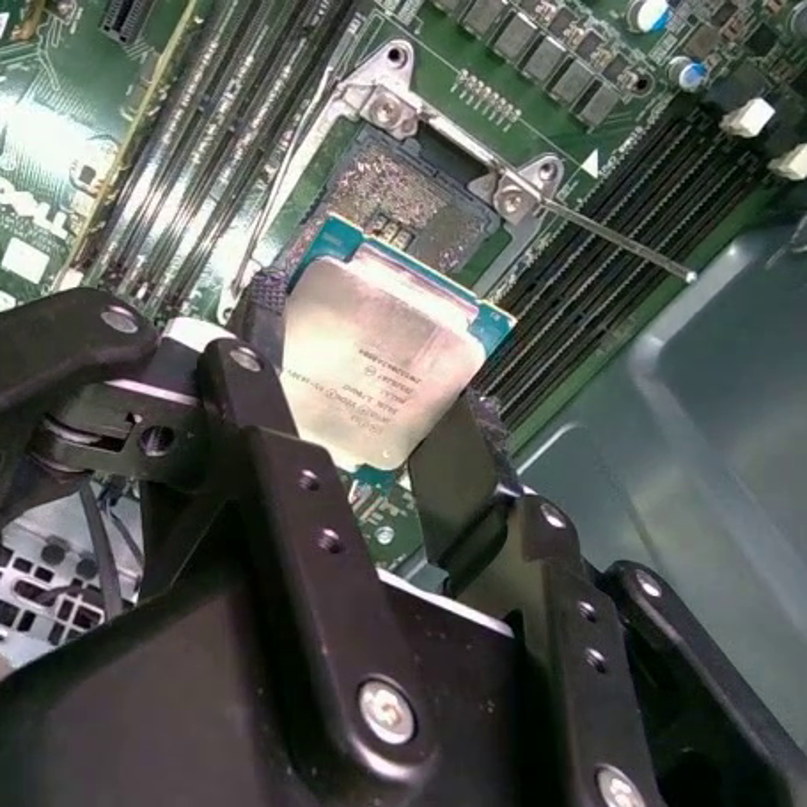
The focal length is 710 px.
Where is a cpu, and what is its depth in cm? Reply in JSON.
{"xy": [380, 364], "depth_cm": 14.5}
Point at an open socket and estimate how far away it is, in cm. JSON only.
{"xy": [401, 188], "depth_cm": 21.2}
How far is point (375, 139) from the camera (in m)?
0.204
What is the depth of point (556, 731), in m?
0.072
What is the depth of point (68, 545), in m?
0.324
